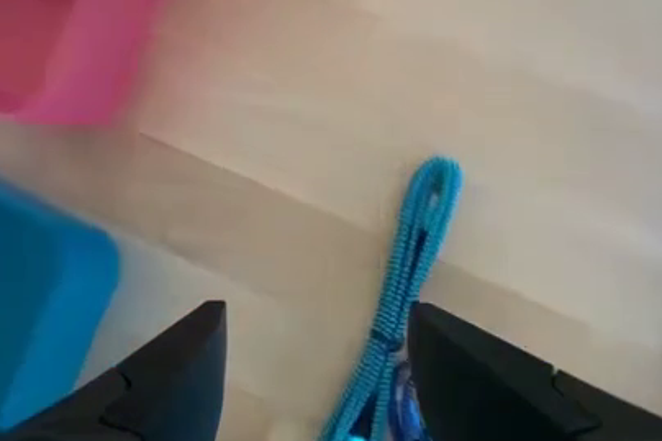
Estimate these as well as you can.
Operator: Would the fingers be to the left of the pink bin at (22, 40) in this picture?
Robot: no
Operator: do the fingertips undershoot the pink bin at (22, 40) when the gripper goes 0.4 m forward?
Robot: no
